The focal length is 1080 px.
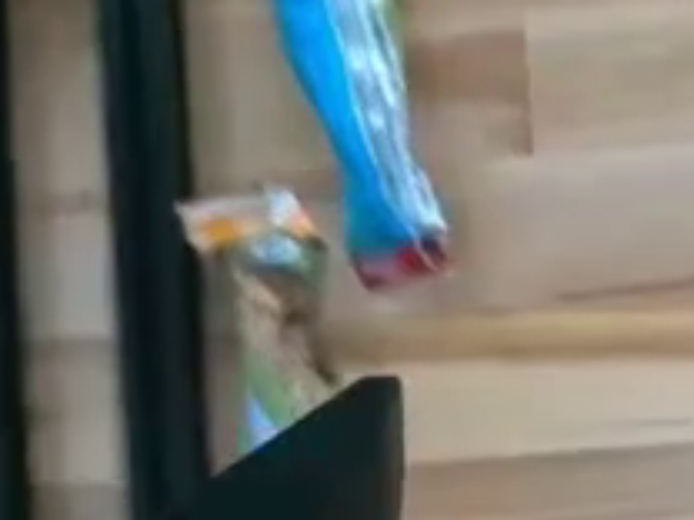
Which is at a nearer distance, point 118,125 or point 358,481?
point 358,481

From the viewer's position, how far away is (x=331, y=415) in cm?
9.7

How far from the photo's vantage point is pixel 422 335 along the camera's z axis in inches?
12.67

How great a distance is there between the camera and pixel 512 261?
1.041ft

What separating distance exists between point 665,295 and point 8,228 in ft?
0.638

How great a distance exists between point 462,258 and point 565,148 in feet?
0.147

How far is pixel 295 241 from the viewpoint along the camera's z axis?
1.011 feet

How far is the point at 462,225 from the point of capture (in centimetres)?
32.0

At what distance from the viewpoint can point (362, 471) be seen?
88 millimetres

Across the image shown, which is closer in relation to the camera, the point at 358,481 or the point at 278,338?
the point at 358,481

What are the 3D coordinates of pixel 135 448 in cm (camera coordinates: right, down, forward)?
(-5.8, 5.3, 32.1)

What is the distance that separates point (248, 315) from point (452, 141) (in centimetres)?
7.8

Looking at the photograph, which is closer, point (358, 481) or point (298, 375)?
point (358, 481)

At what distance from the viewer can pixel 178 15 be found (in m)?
0.330

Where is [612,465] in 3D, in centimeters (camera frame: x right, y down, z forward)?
(7.8, 6.0, 31.0)

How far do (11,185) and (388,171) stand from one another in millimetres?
118

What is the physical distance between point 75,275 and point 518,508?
150 millimetres

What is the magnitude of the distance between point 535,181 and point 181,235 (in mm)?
103

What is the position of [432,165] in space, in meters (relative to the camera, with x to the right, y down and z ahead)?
(0.026, -0.028, 0.322)

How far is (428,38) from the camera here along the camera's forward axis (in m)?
0.323

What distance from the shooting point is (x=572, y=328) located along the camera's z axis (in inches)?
12.34
